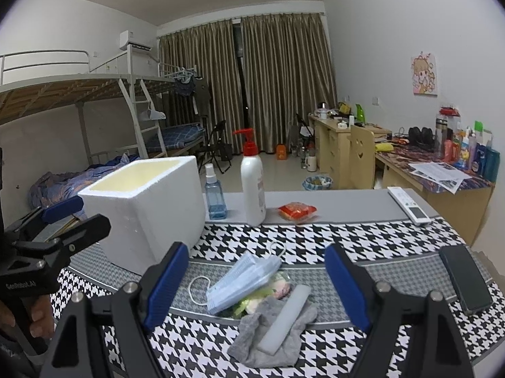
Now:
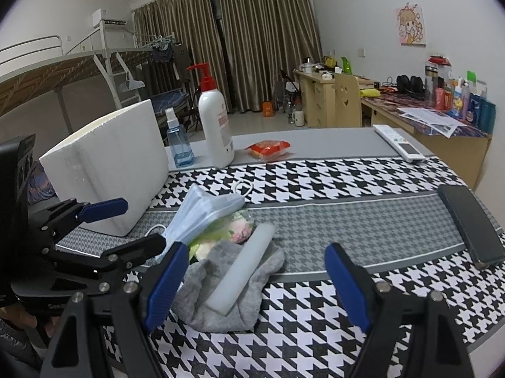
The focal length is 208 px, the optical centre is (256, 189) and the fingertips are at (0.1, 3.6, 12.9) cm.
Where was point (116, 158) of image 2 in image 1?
[166, 213]
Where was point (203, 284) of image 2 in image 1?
[255, 332]
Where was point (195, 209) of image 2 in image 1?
[249, 272]
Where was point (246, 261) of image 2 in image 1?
[288, 314]
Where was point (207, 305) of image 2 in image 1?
[257, 347]
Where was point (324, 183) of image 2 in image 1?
[346, 247]
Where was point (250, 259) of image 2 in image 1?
[291, 313]
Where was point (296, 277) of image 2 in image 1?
[325, 325]
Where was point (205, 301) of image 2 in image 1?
[257, 344]
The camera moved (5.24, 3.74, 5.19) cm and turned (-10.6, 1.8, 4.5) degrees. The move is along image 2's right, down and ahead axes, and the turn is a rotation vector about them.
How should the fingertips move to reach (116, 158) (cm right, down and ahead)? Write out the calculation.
In image 1: (166, 213)
Lens distortion: too large to triangulate
Depth by eye ≈ 24.2 cm
Right of the camera ≈ -19.7 cm
Down from the camera ≈ -4.4 cm
From the fingertips = (right, down, depth) − fingertips = (-19.7, -4.4, 24.2) − (0.1, 3.6, 12.9) = (-19.8, -8.0, 11.3) cm
Between the fingers? no
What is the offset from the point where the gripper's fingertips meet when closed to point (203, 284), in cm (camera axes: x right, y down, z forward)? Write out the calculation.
In image 1: (255, 332)
Lens distortion: too large to triangulate
Depth by eye ≈ 17.5 cm
Right of the camera ≈ -4.9 cm
Down from the camera ≈ 8.9 cm
From the fingertips = (right, down, depth) − fingertips = (-4.9, 8.9, 17.5) − (0.1, 3.6, 12.9) = (-5.0, 5.3, 4.6) cm
Between the fingers? no
